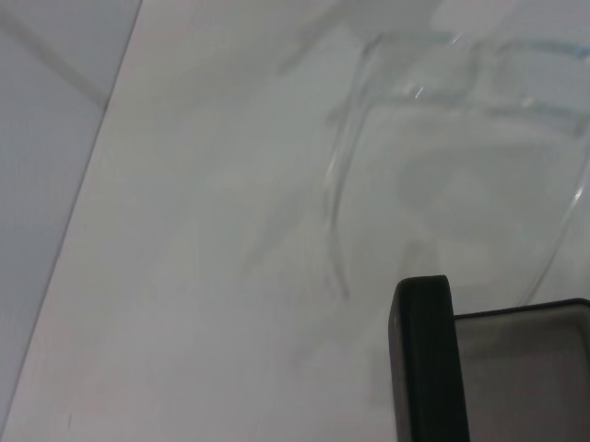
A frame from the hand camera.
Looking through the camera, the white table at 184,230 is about 42cm away.
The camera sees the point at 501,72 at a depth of 34cm.
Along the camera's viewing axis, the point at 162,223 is 43cm out.
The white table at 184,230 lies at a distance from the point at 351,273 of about 14cm.
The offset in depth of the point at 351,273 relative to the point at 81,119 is -16cm.
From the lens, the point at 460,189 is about 32cm away.
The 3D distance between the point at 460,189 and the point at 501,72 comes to 8cm.
